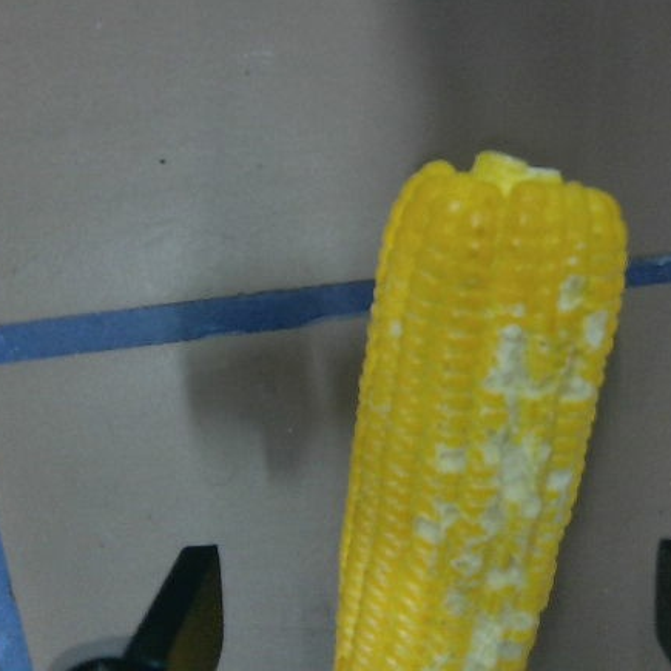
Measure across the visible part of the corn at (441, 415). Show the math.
Real span ≈ 4.8 cm
Endpoints: (360, 403), (586, 437)
Apparent span = √((586 - 360)² + (437 - 403)²) = 229 px
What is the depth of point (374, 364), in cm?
15.2
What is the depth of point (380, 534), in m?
0.15
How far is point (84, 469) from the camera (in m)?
0.19
